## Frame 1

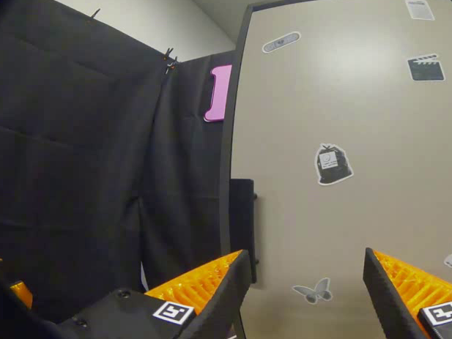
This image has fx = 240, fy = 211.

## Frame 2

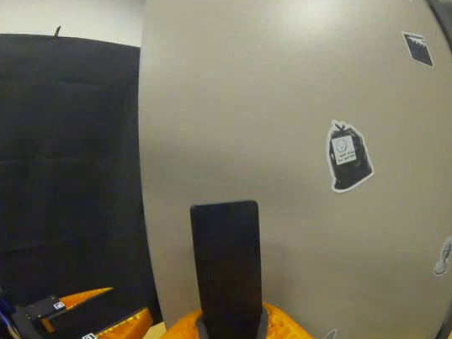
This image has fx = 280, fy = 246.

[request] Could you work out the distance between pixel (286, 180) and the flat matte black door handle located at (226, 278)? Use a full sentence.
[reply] Pixel (286, 180) and the flat matte black door handle located at (226, 278) are 6.8 cm apart.
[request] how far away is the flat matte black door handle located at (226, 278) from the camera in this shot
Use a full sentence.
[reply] The flat matte black door handle located at (226, 278) lies at roughly 11.8 cm from the camera.
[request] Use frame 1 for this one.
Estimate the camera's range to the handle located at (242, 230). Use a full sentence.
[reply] The distance between the lens and the handle located at (242, 230) is 29.0 cm.
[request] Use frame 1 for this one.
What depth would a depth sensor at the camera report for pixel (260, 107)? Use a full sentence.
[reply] The z-distance from the camera to pixel (260, 107) is 31.9 cm.
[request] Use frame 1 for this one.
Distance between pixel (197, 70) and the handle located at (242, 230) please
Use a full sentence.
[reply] From pixel (197, 70) to the handle located at (242, 230) it is 110.4 cm.
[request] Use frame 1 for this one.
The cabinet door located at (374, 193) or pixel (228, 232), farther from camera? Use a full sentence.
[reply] Seen from the camera, of the cabinet door located at (374, 193) and pixel (228, 232) the further one is pixel (228, 232).
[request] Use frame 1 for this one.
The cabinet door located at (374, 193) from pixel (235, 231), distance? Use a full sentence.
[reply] A straight line from the cabinet door located at (374, 193) to pixel (235, 231) would be 17.9 cm long.
